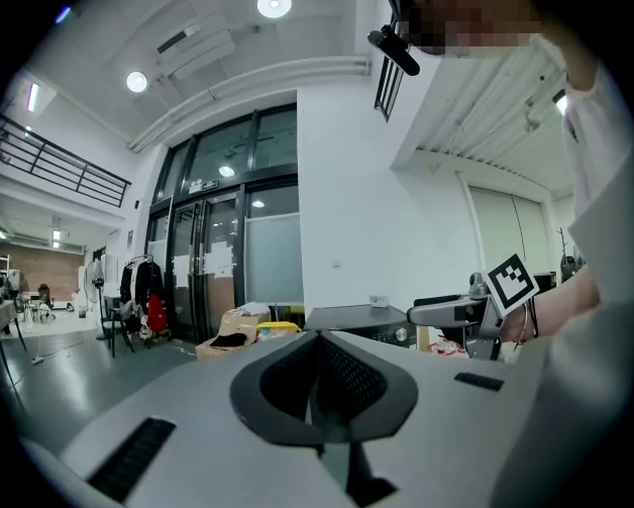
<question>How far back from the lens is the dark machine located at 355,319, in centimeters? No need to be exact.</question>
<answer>83</answer>
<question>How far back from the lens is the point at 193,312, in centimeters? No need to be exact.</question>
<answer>202</answer>
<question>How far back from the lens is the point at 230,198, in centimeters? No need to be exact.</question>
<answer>225</answer>
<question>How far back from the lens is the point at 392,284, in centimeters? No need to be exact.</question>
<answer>157</answer>
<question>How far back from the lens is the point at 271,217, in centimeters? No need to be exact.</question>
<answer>219</answer>
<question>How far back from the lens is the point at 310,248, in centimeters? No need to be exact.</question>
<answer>169</answer>
